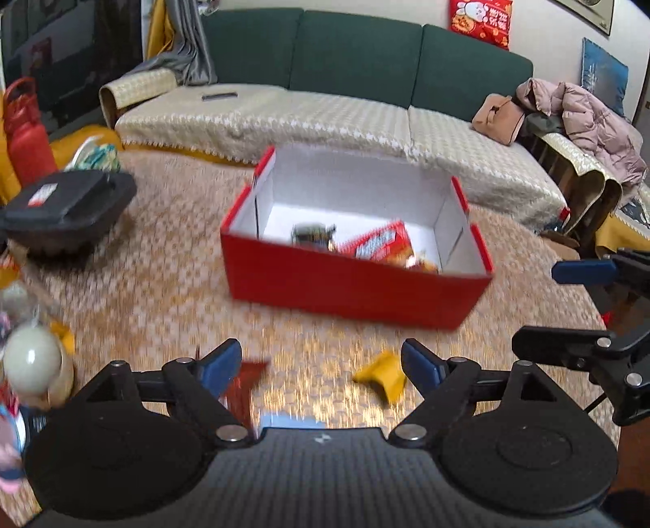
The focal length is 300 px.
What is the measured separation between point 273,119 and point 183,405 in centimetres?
106.8

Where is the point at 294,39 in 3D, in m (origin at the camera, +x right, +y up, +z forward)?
(-0.138, 1.179, 1.221)

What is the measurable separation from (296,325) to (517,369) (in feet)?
0.891

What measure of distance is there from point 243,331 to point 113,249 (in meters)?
0.264

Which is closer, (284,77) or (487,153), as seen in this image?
(487,153)

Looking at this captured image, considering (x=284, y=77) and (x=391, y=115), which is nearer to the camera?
(x=391, y=115)

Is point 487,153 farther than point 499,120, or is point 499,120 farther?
point 499,120

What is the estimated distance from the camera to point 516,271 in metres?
0.436

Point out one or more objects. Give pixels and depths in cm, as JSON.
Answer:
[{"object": "yellow wrapper", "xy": [384, 376], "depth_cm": 27.6}, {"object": "sofa", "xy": [358, 53], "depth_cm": 121.4}, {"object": "table", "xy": [163, 284], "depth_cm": 35.6}, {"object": "red box", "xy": [345, 288], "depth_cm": 30.2}]

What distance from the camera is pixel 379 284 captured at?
289mm

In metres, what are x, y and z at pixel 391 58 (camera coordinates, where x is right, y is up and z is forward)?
(0.341, 1.036, 1.197)

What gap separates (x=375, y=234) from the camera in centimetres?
37.5

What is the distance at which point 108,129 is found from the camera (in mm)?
1022

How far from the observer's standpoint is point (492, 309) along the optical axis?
0.376m

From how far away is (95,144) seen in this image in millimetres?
482

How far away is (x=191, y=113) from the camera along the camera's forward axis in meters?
1.005

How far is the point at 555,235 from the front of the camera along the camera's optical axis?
857 millimetres

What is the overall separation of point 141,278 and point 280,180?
25.0 centimetres
